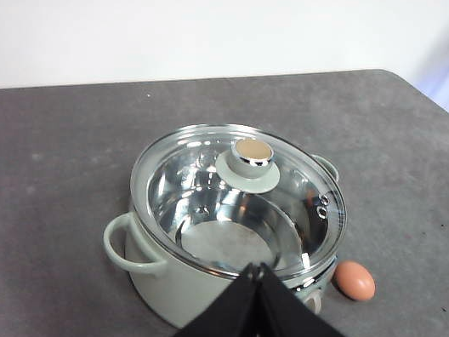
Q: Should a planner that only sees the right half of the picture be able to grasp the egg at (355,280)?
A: Yes.
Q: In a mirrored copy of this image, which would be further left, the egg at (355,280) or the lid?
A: The egg.
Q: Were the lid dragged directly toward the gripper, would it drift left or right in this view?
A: Right.
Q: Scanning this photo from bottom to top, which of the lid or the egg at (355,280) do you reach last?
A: The lid.
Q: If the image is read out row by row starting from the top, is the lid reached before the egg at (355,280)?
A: Yes.
